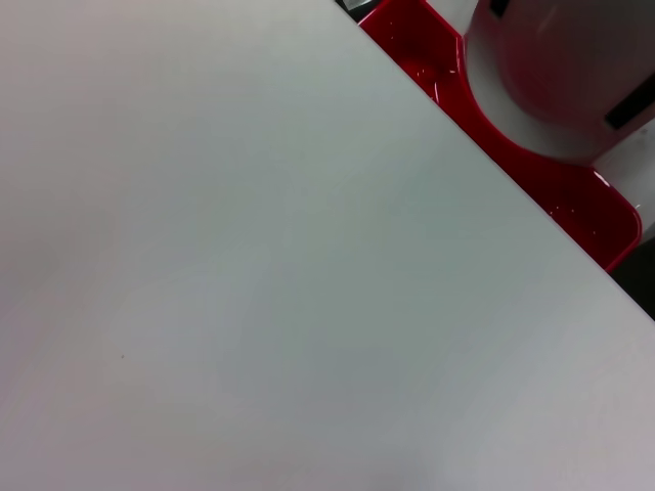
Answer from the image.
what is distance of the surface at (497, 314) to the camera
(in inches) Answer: Approx. 7.7 in.
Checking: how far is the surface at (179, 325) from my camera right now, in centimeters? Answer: Approx. 19.4 cm.
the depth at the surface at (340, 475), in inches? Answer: Approx. 7.4 in.
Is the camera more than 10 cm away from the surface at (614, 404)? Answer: Yes.
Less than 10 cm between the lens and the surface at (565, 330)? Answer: No.
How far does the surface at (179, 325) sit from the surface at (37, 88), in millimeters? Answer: Approx. 92 mm.
